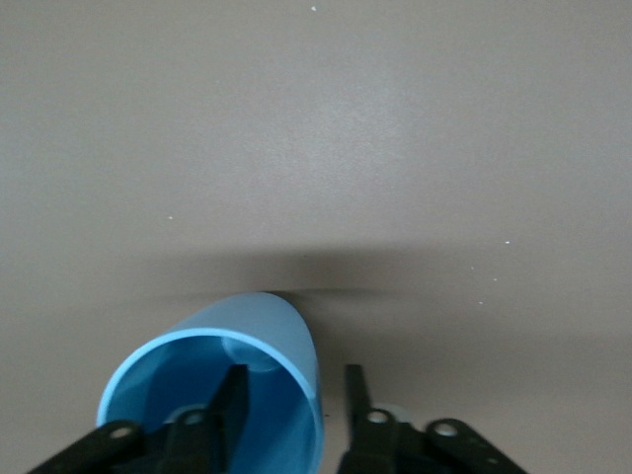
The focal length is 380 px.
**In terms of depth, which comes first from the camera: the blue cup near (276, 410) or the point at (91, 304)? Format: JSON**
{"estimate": "blue cup near (276, 410)"}

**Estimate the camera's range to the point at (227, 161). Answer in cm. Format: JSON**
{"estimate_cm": 20.7}

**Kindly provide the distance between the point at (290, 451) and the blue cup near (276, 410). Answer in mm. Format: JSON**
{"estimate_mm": 28}

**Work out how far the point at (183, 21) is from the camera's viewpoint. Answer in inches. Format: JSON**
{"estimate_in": 7.8}

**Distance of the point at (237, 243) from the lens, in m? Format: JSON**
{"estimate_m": 0.213}

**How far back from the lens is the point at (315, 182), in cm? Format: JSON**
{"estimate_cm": 20.8}

